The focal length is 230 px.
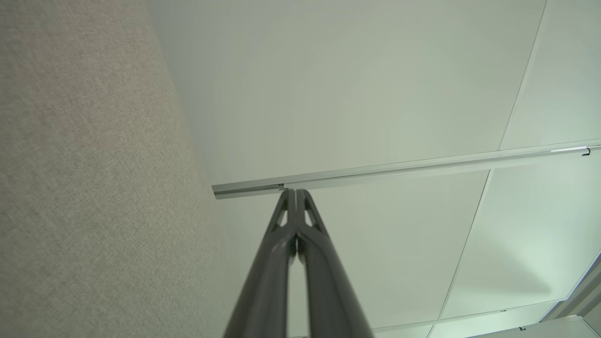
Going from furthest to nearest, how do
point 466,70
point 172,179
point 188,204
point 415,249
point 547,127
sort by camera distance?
point 415,249
point 547,127
point 466,70
point 188,204
point 172,179

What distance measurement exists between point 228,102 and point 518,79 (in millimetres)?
886

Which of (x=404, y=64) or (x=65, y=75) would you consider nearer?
(x=65, y=75)

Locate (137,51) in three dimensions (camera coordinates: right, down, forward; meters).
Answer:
(-0.191, -0.149, 0.262)

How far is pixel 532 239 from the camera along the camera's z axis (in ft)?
3.462

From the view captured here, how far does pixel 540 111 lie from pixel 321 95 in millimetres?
742

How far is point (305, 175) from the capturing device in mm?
809

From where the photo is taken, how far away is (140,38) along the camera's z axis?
10.75 inches

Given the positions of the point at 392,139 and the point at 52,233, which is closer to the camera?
the point at 52,233

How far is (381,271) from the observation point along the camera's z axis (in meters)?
1.106

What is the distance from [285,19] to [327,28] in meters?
0.112

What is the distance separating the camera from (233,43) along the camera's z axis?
0.592 metres

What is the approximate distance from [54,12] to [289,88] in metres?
0.543

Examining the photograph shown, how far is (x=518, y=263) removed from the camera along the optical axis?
1149 mm

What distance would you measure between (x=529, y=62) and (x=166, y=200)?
39.45 inches

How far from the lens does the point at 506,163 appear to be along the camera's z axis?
0.817 meters

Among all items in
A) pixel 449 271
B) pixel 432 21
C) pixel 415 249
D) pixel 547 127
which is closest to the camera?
pixel 432 21

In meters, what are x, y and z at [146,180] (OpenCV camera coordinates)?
(-0.165, 0.002, 0.243)

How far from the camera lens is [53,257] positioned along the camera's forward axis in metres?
0.139

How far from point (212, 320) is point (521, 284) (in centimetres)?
171.9

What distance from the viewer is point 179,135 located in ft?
1.112

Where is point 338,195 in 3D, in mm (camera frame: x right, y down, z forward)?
(143, 61, 861)
